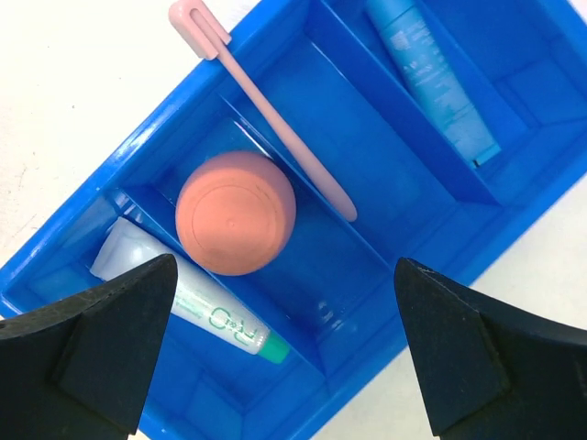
Of the pair the spot at pixel x=430, y=274 and the spot at pixel x=371, y=111, the one farther out is the spot at pixel x=371, y=111.
Relative to the camera, the spot at pixel x=239, y=280 sits at a depth of 267 mm.
From the lens, the spot at pixel x=259, y=326 is about 263 mm away.
